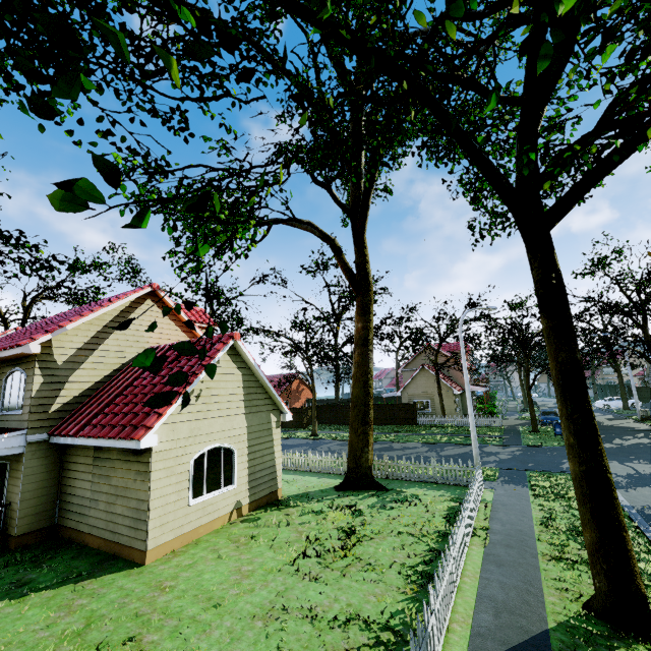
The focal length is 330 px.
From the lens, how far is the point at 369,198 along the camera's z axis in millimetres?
15289

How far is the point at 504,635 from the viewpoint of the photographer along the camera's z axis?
230 inches

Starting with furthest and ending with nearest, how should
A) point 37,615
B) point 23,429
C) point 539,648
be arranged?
point 23,429, point 37,615, point 539,648

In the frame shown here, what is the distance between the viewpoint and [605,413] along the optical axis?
3856cm

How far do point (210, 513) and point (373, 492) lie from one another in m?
6.62

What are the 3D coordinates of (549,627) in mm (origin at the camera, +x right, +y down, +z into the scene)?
(4134, 5559, 6000)

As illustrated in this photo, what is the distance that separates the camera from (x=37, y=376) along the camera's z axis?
36.7 ft

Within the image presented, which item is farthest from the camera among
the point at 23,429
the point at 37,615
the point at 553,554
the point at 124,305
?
the point at 124,305

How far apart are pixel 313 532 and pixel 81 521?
7413 millimetres

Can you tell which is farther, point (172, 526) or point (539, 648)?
point (172, 526)

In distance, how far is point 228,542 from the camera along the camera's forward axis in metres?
9.73

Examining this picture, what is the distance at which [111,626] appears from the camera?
21.2 ft

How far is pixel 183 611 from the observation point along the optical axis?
6.75m

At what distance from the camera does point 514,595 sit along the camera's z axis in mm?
6906

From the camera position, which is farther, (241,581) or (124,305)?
(124,305)

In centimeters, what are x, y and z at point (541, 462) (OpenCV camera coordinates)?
(1196, 757, 1802)

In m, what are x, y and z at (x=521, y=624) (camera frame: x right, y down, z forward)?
(3.67, 5.59, 6.10)

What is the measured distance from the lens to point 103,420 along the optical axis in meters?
10.3

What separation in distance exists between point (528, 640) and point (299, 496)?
929cm

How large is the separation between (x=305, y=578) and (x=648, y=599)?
7.14 meters

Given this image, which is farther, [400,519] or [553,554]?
[400,519]

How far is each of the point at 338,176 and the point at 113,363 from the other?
1230 cm

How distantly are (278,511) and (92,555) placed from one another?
566 cm
